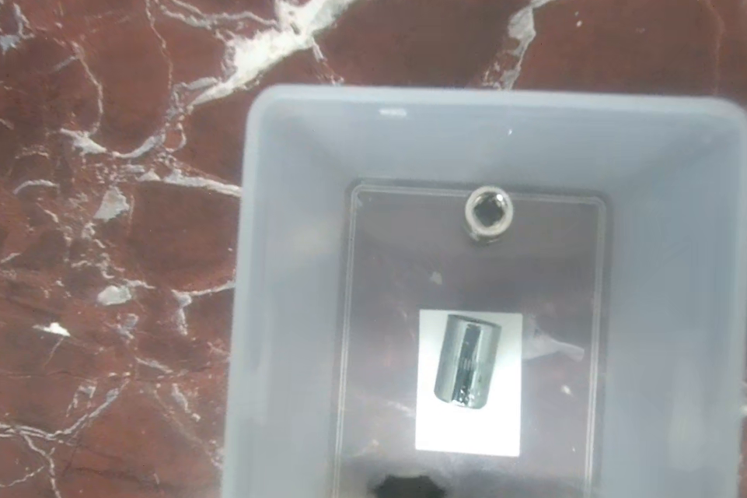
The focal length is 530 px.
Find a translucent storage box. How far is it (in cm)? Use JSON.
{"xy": [595, 450], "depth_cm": 17.7}
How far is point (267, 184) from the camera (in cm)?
12.2
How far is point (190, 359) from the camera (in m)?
0.195
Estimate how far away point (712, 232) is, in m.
0.116
